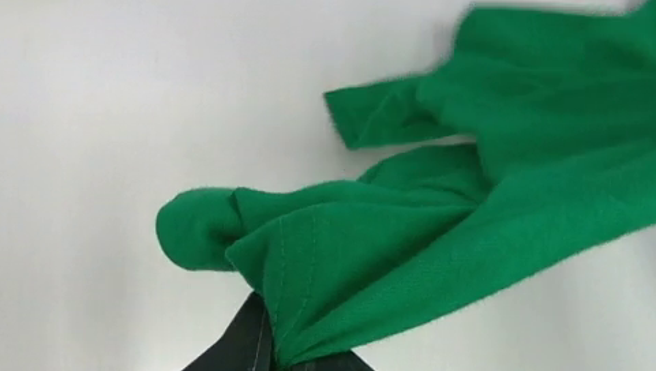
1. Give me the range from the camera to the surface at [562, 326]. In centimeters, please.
It's about 48.9 centimeters away.
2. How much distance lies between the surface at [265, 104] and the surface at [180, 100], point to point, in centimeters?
Straight line: 6.5 centimeters.
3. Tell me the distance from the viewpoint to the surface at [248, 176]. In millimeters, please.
Depth: 430 millimeters.
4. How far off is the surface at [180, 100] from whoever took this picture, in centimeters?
About 43.1 centimeters from the camera.
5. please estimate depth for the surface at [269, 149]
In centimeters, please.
44.4 centimeters, roughly.
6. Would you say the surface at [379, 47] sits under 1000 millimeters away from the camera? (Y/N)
Y
